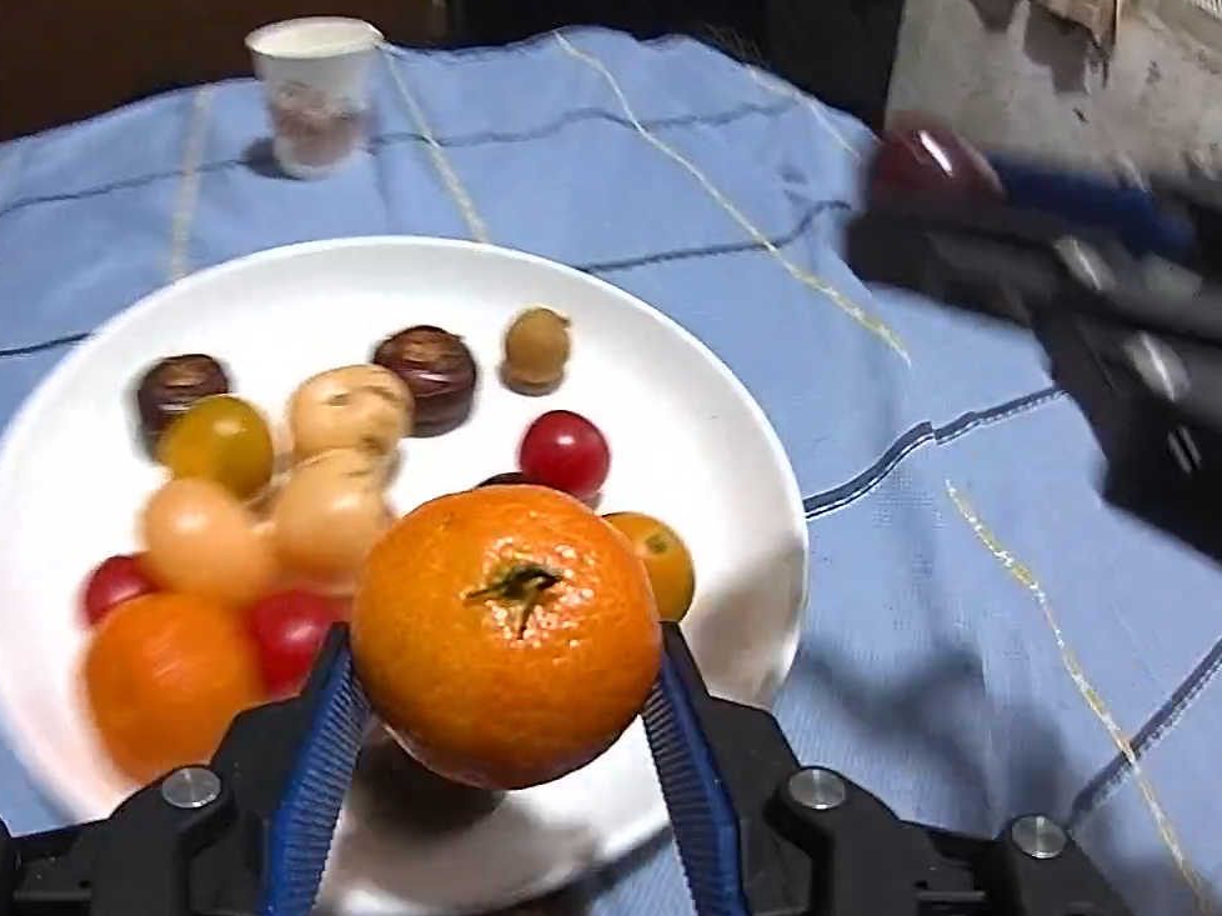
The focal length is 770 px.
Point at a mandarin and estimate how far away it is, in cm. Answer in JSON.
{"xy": [509, 642], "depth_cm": 9.3}
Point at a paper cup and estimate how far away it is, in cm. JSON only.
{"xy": [314, 66], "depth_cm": 36.8}
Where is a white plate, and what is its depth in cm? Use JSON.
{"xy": [696, 456], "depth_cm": 26.1}
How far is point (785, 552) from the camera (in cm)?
21.4
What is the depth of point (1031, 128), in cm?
118.9
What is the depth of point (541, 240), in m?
0.387
